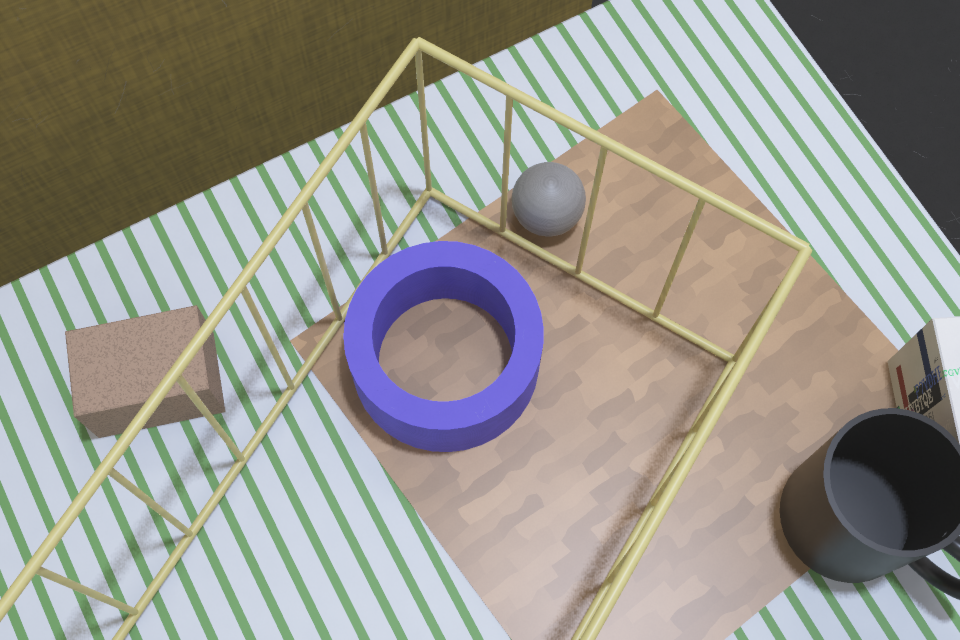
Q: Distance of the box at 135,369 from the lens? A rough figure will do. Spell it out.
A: Six hundred twenty-seven millimetres.
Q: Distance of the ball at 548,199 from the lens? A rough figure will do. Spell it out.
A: Six hundred sixty-seven millimetres.
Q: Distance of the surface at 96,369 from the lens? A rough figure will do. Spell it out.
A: Six hundred twenty-seven millimetres.
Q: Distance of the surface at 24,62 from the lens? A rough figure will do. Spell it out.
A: Seven hundred sixty-two millimetres.
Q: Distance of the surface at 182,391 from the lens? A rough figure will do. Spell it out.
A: Six hundred twenty-three millimetres.
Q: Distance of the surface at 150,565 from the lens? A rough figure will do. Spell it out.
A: Six hundred thirty-eight millimetres.
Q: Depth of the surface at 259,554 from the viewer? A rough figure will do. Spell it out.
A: Six hundred forty millimetres.
